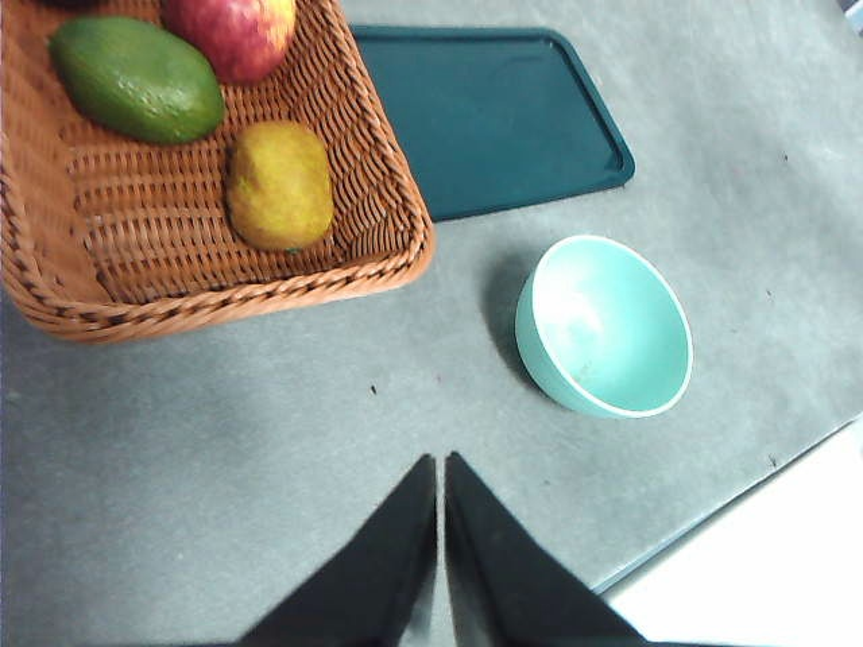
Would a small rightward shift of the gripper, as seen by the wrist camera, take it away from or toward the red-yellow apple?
away from
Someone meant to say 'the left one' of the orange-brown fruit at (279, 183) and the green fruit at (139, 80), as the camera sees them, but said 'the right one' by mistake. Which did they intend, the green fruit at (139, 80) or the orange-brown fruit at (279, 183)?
the green fruit
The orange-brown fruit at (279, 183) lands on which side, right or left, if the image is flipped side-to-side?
right
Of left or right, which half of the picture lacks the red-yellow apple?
right
